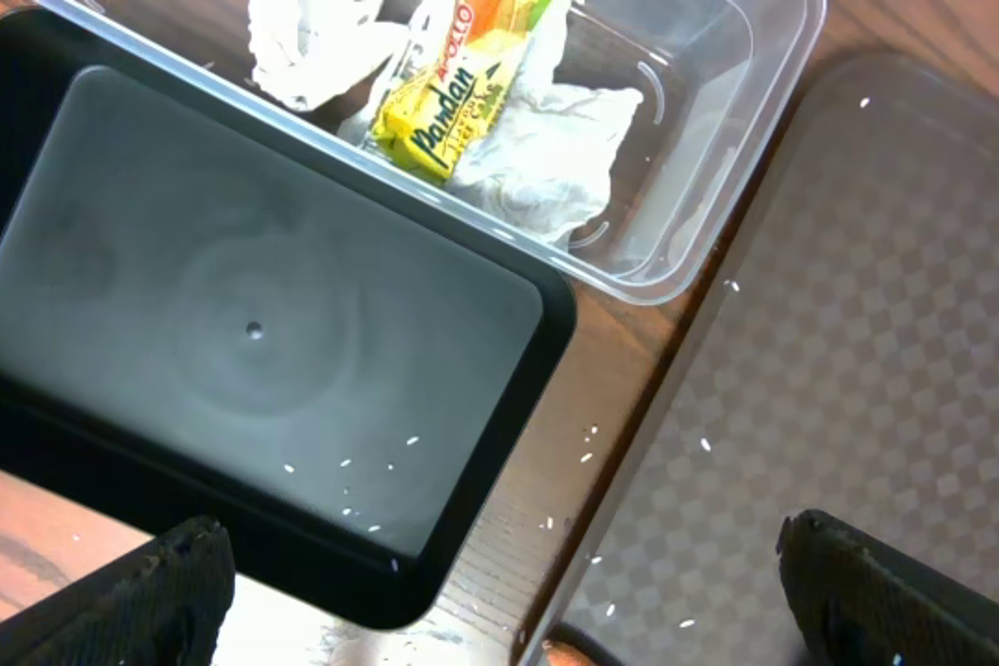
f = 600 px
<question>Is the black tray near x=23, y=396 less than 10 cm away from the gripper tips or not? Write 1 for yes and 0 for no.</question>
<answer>0</answer>
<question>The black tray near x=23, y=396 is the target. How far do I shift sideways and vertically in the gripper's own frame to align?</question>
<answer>23.7 cm to the left / 8.5 cm down</answer>
